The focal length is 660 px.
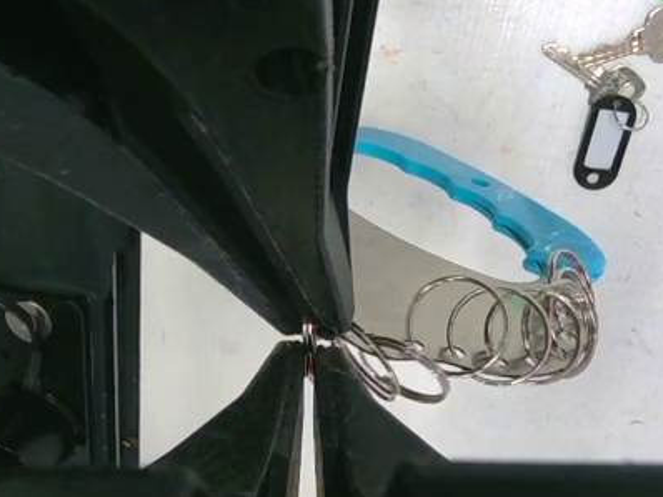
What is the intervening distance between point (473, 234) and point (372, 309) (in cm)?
22.3

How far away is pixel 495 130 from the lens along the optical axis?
1.109 feet

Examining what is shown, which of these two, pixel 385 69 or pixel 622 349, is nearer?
pixel 385 69

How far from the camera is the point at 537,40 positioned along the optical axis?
319 mm

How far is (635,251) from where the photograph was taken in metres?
0.355

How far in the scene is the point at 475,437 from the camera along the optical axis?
415 millimetres

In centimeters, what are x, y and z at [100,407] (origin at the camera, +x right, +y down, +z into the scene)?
(-15.7, 10.9, 44.0)

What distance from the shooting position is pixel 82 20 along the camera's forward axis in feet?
0.227

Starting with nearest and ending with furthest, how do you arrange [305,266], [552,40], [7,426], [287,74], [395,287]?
[287,74], [305,266], [395,287], [552,40], [7,426]

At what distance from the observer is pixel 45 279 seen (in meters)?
0.404

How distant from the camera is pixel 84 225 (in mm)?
388

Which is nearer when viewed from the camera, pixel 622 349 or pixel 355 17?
pixel 355 17

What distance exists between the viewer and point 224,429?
91 mm

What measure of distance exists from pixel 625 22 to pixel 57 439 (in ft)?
1.304

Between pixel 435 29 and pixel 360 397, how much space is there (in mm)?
257

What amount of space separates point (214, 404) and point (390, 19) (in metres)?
0.261

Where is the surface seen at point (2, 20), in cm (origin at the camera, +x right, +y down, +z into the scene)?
(-3.1, -2.1, 6.1)

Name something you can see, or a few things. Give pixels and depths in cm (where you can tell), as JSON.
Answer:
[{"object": "keyring", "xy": [507, 321]}, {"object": "keys", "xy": [635, 40], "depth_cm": 31.4}]
